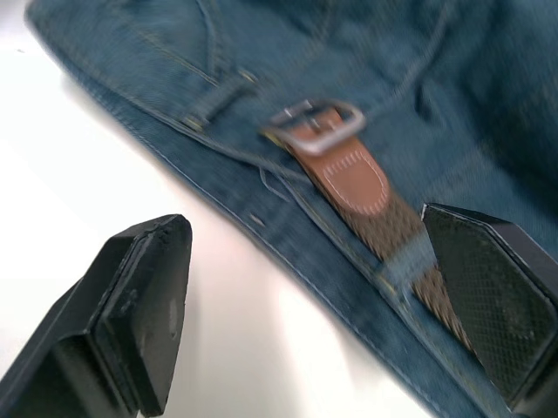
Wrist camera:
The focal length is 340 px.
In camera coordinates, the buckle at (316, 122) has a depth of 137 mm.
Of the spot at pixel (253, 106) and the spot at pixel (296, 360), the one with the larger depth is the spot at pixel (253, 106).
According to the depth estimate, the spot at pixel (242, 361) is 118 mm from the camera.
